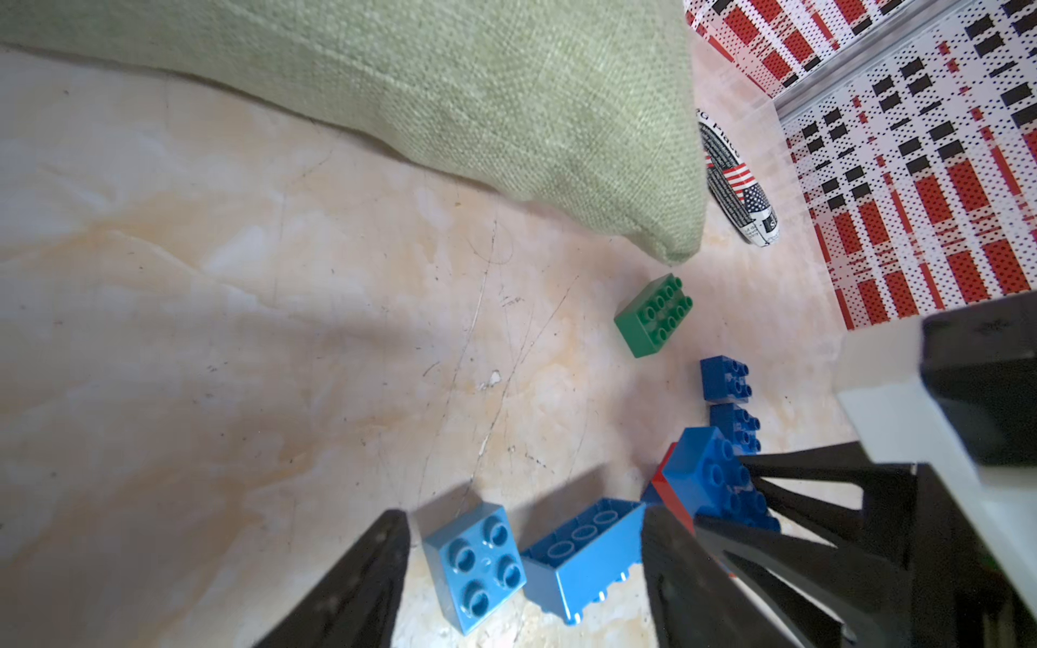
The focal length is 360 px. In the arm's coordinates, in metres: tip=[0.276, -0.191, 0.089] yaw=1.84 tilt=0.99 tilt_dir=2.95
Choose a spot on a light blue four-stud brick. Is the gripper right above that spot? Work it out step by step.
Light blue four-stud brick: at (477, 566)
Where the gripper would land: (420, 506)
Gap right in the image ≈ 0.017 m
Gap up in the image ≈ -0.019 m
Image right, in the arm's axes = (cos(yaw), sin(yaw)) = (cos(1.84), sin(1.84)) = (-0.266, 0.964)
Image up, in the arm's axes = (-sin(yaw), cos(yaw)) = (-0.964, -0.266)
Move = gap right × image right + gap up × image up = 0.017 × (-0.266, 0.964) + (-0.019) × (-0.964, -0.266) = (0.014, 0.021) m
New position = tip + move = (0.276, -0.191) + (0.014, 0.021) = (0.290, -0.170) m
Length of the move = √(0.014² + 0.021²) = 0.025 m
Lined up (within 0.02 m)? 0.025 ≥ 0.02, so no
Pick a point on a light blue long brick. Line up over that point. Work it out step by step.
Light blue long brick: at (583, 554)
Where the gripper would land: (420, 506)
Gap right in the image ≈ 0.064 m
Gap up in the image ≈ -0.019 m
Image right, in the arm's axes = (cos(yaw), sin(yaw)) = (cos(1.84), sin(1.84)) = (-0.266, 0.964)
Image up, in the arm's axes = (-sin(yaw), cos(yaw)) = (-0.964, -0.266)
Move = gap right × image right + gap up × image up = 0.064 × (-0.266, 0.964) + (-0.019) × (-0.964, -0.266) = (0.001, 0.067) m
New position = tip + move = (0.276, -0.191) + (0.001, 0.067) = (0.277, -0.124) m
Length of the move = √(0.001² + 0.067²) = 0.067 m
Lined up before moving (within 0.02 m)? 0.067 ≥ 0.02, so no
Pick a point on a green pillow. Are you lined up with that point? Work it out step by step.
Green pillow: at (392, 83)
Where the gripper would land: (420, 506)
Gap right in the image ≈ -0.049 m
Gap up in the image ≈ 0.113 m
Image right, in the arm's axes = (cos(yaw), sin(yaw)) = (cos(1.84), sin(1.84)) = (-0.266, 0.964)
Image up, in the arm's axes = (-sin(yaw), cos(yaw)) = (-0.964, -0.266)
Move = gap right × image right + gap up × image up = -0.049 × (-0.266, 0.964) + 0.113 × (-0.964, -0.266) = (-0.096, -0.077) m
New position = tip + move = (0.276, -0.191) + (-0.096, -0.077) = (0.180, -0.268) m
Length of the move = √((-0.096)² + (-0.077)²) = 0.123 m
Lined up (within 0.02 m)? 0.123 ≥ 0.02, so no
